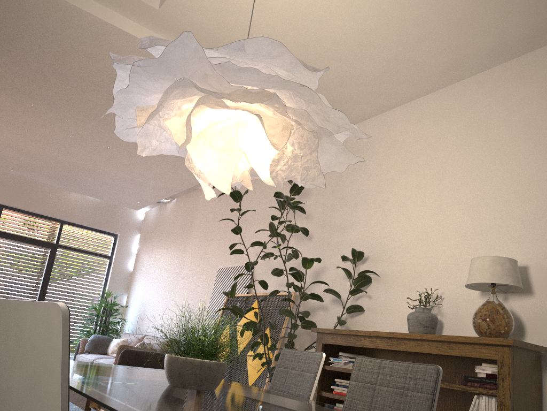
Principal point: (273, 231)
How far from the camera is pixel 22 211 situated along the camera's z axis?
911 cm

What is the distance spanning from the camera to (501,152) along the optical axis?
153 inches

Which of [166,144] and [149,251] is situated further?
[149,251]

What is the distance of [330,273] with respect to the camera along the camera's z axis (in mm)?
5146

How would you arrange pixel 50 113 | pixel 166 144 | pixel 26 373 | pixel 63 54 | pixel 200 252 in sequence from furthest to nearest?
1. pixel 200 252
2. pixel 50 113
3. pixel 63 54
4. pixel 166 144
5. pixel 26 373

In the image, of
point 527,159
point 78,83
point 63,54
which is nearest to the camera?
point 527,159

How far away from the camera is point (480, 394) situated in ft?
10.4

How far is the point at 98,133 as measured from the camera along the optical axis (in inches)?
251

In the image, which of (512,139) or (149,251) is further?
(149,251)

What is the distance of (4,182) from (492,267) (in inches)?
343

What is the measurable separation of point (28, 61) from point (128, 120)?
358cm

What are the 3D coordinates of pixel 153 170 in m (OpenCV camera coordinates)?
(-1.90, -0.96, 7.51)

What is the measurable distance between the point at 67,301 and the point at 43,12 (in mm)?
6673

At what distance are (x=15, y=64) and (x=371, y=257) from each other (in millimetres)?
4190

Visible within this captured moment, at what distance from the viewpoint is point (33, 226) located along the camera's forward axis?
926 cm

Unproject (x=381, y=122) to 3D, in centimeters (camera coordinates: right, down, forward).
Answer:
(117, -118, 512)

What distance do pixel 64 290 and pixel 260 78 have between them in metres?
9.03

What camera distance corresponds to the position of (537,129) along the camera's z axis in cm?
368

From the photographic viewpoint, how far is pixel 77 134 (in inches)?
256

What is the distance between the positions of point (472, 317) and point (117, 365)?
8.03 ft

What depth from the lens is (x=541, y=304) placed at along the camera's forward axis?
3.33 metres

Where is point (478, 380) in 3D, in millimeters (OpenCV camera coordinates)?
(1369, 991, 3160)

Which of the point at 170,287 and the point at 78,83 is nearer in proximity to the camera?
the point at 78,83
